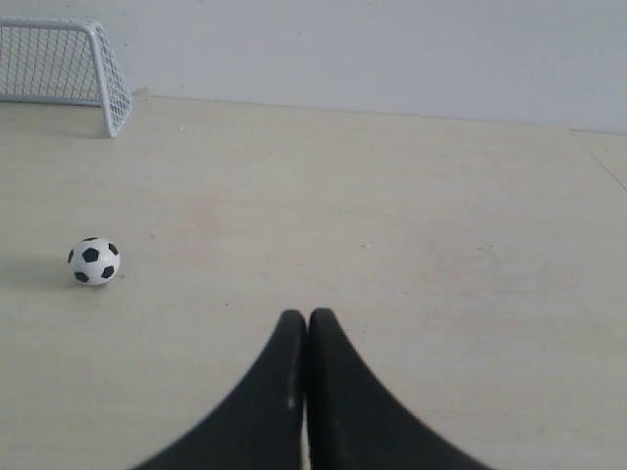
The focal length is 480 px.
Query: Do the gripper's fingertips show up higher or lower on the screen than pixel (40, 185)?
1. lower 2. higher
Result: 1
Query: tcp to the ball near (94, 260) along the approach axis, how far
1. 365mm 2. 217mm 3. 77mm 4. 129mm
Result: 2
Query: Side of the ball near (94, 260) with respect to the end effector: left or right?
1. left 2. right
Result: 1
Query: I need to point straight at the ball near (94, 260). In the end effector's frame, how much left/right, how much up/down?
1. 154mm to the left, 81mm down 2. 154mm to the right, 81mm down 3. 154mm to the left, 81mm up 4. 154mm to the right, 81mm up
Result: 1
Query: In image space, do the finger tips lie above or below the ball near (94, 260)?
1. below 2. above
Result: 1
